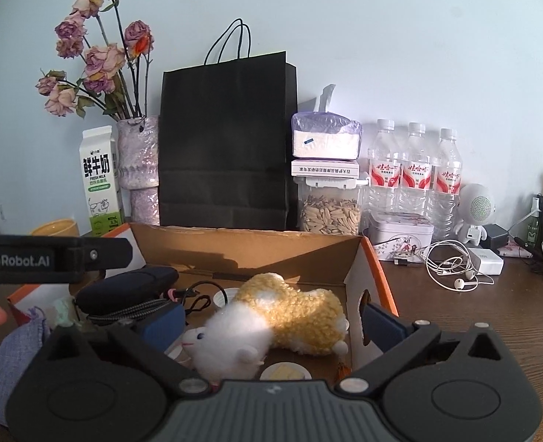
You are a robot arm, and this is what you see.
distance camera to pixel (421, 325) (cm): 8.1
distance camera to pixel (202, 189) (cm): 48.9
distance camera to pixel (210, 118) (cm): 45.2
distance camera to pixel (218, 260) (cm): 35.5
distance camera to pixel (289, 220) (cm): 46.2
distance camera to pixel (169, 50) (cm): 51.8
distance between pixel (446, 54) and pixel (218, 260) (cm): 57.2
